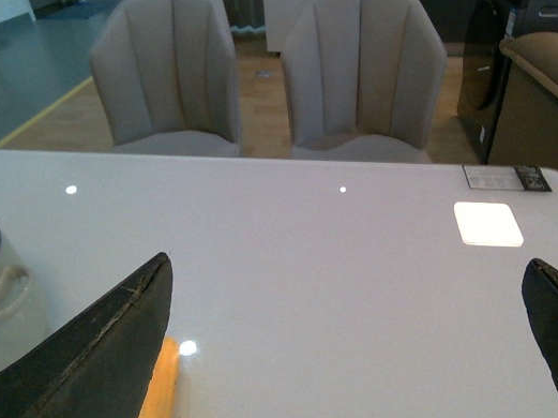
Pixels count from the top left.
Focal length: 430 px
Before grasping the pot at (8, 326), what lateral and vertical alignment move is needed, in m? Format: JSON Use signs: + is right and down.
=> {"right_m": -0.281, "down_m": 0.237}
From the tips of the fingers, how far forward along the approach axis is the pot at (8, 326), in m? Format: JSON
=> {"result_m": 0.183}
